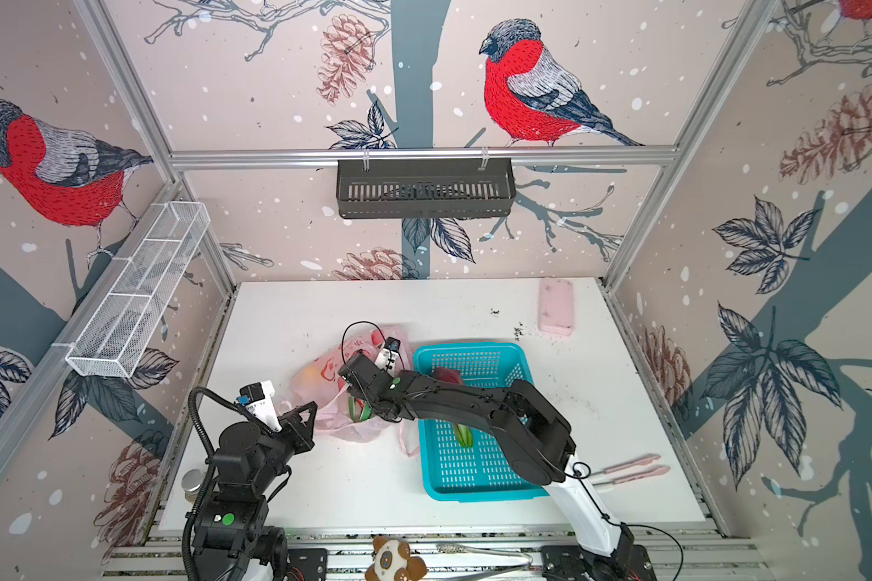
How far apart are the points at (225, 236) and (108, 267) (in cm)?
41.7
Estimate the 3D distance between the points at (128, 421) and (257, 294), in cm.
52.6
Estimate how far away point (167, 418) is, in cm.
96.8
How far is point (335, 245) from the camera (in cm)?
119.8
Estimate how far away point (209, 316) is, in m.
1.198
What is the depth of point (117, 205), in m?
0.827
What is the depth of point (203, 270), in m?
1.200
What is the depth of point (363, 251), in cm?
121.6
